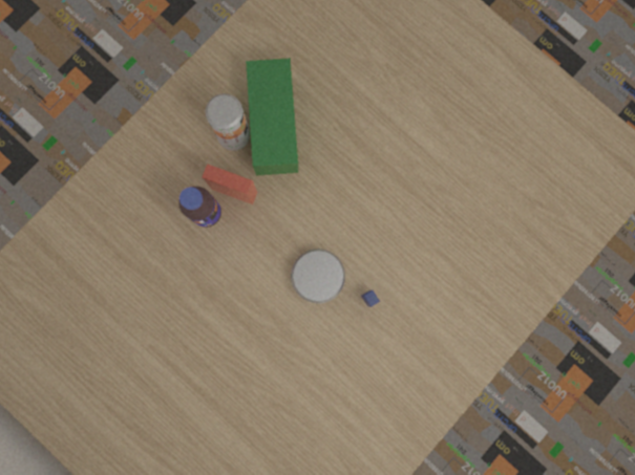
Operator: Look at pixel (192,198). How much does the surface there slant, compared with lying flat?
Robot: 0 deg.
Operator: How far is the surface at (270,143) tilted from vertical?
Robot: 90 deg.
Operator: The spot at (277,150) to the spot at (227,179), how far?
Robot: 9.3 cm.
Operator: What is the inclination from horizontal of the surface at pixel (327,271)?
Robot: 0 deg.
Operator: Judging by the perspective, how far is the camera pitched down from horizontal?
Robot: 84 deg.
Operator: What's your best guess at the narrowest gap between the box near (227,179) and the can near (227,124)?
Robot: 4.9 cm.
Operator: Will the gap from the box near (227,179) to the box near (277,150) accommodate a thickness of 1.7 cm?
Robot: Yep.
